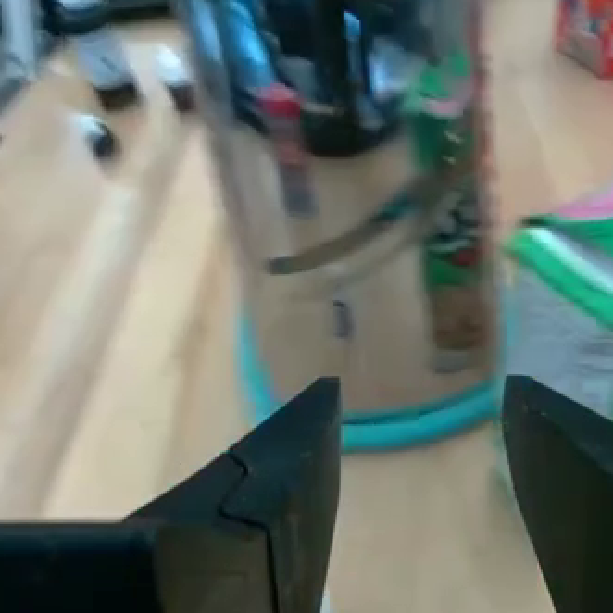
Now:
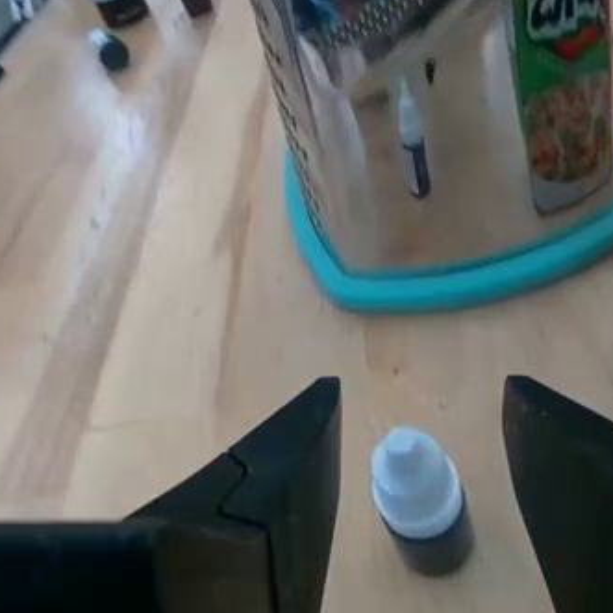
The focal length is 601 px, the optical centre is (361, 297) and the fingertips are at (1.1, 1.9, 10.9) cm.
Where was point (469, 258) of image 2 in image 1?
[375, 406]
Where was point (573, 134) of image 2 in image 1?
[465, 316]
